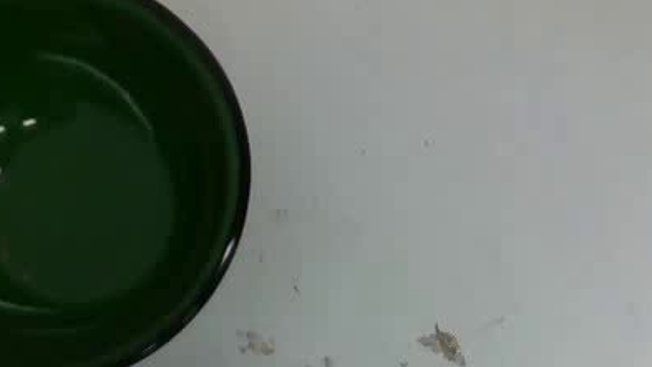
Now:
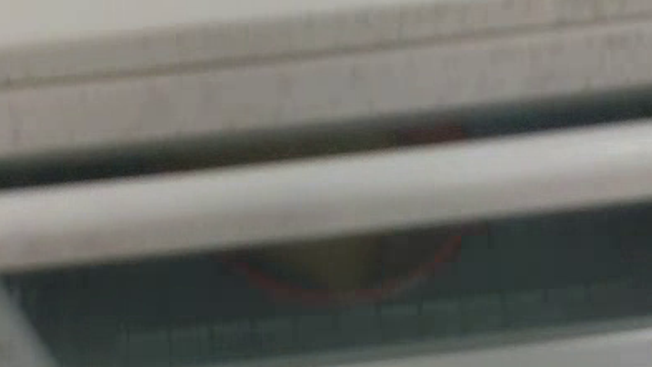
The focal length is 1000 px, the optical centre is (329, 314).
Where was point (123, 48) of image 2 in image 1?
out of view
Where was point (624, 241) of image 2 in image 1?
out of view
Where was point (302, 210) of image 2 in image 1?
out of view
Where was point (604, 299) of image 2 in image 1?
out of view
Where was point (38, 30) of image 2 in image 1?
out of view
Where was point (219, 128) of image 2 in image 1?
out of view
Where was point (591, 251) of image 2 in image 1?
out of view
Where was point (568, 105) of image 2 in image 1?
out of view
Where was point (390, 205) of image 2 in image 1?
out of view
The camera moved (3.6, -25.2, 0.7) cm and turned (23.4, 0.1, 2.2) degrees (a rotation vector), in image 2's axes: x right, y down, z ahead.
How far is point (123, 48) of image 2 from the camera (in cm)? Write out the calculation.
In image 1: out of view, so can't triangulate
Depth ≈ 30.1 cm
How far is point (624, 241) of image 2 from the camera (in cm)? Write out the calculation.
In image 1: out of view, so can't triangulate
Depth ≈ 45.1 cm
